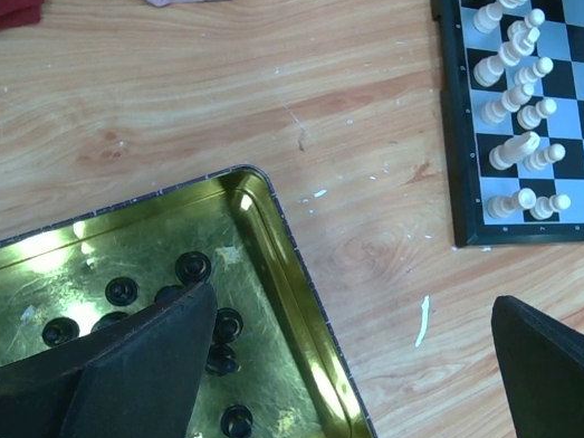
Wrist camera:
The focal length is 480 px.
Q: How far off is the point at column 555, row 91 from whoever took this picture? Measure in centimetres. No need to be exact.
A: 34 centimetres
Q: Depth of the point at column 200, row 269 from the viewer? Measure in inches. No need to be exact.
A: 11 inches
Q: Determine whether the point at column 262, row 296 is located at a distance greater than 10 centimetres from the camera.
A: yes
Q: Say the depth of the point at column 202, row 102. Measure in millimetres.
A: 304 millimetres
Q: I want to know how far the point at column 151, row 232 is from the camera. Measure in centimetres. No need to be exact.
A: 28 centimetres
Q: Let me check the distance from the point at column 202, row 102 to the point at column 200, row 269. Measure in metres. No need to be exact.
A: 0.10 metres
